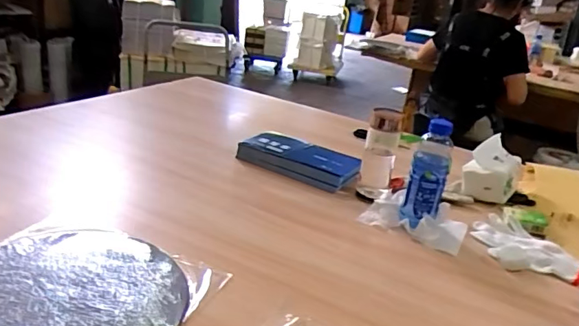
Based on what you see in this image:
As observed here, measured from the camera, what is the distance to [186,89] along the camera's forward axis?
154.7 cm

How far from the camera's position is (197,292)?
2.175 feet

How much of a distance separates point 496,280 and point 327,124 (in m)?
0.731

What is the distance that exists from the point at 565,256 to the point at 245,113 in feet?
2.928

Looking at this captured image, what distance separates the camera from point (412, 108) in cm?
268.7

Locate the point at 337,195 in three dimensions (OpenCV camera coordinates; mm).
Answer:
(99, 68, 1004)

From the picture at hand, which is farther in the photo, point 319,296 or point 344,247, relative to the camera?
point 344,247

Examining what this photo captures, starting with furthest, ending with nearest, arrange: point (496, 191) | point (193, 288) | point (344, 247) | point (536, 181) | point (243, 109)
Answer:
point (243, 109), point (536, 181), point (496, 191), point (344, 247), point (193, 288)

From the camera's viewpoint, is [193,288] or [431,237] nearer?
[193,288]

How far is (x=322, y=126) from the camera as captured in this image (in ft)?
4.559

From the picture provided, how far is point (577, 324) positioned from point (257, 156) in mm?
665

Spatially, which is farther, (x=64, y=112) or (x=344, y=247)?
(x=64, y=112)

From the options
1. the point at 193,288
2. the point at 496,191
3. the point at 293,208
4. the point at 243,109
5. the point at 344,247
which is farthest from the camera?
the point at 243,109

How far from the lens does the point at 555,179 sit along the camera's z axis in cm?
120.8

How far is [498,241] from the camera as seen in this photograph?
0.887 meters

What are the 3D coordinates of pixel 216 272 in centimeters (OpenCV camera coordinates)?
(-10.7, 15.9, 70.8)

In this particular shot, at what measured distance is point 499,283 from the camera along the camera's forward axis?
781mm

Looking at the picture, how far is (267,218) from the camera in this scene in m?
0.875

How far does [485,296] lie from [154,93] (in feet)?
3.545

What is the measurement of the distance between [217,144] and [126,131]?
226 mm

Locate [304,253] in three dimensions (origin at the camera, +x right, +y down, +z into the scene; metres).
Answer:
(0.024, 0.147, 0.790)

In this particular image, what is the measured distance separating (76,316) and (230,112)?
2.970 feet

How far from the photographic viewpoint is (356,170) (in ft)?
3.511
